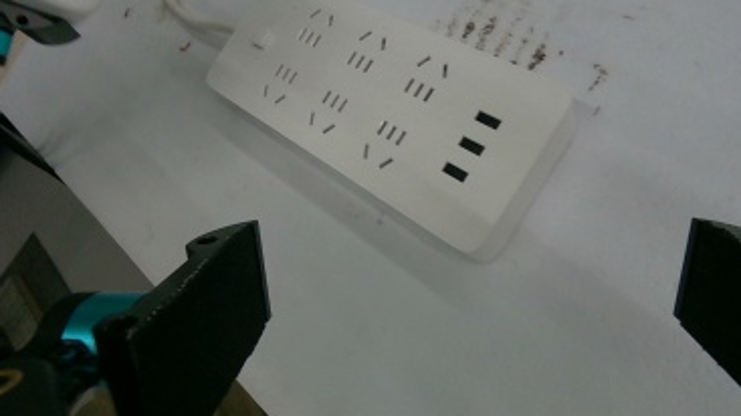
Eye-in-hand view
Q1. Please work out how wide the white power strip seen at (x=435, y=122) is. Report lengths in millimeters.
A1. 85 mm

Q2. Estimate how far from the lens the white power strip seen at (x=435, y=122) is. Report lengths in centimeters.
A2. 20.9 cm

